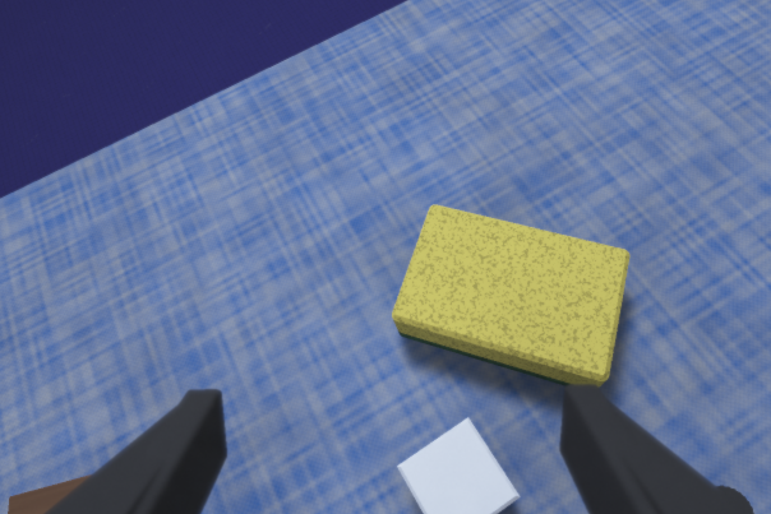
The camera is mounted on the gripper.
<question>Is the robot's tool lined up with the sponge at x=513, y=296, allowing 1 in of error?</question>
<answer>nope</answer>
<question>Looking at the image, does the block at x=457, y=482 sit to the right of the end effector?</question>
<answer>yep</answer>
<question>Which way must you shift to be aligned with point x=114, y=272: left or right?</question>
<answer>To bring the tool in line with point x=114, y=272, nudge it left.</answer>
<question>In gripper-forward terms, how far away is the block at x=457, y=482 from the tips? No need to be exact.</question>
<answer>Moving straight along its axis, the tool tip reaches the level of the block at x=457, y=482 after 7 cm.</answer>
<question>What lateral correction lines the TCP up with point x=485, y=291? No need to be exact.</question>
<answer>The off-center distance of point x=485, y=291 from the gripper centerline is 4 cm right.</answer>
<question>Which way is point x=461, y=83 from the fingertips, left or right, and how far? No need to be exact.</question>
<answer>Laterally, point x=461, y=83 lies away from the gripper tips by 4 cm right.</answer>
